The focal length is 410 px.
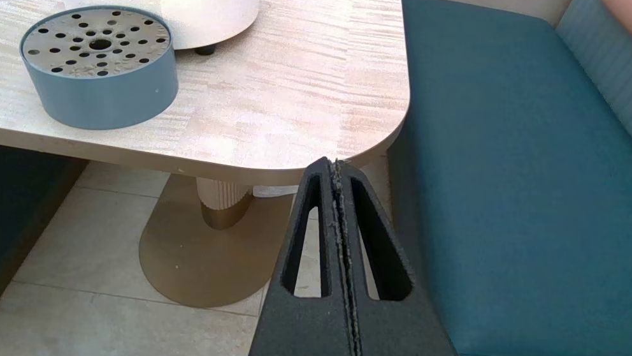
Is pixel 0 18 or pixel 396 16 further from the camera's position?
pixel 396 16

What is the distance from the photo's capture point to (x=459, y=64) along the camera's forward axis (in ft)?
3.567

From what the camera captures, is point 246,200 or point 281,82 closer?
point 281,82

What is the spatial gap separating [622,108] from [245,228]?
1008mm

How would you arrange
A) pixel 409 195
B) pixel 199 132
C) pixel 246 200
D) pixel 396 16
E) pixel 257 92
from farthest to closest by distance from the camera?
pixel 246 200 > pixel 409 195 > pixel 396 16 > pixel 257 92 > pixel 199 132

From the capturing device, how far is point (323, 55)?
44.9 cm

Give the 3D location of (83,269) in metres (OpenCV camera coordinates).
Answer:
(-0.577, 0.227, 0.971)

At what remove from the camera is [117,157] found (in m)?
0.322

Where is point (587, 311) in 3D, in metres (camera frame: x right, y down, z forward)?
(0.410, 0.202, 0.623)

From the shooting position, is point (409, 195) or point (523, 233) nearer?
point (523, 233)

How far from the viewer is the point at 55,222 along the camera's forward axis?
1056 mm

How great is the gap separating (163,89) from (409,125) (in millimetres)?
686

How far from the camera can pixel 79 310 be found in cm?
90.2

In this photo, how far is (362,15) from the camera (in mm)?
528

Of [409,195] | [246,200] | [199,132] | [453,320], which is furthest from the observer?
[246,200]

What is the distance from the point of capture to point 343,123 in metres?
0.369

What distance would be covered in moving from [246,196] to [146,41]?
2.571 ft

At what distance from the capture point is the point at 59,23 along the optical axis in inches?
13.42

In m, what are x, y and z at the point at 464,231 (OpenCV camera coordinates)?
(0.253, 0.091, 0.704)

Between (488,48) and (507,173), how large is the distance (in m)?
0.505

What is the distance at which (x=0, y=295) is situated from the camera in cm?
89.8

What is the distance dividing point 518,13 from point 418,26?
0.389m

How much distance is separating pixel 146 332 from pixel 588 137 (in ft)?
3.541
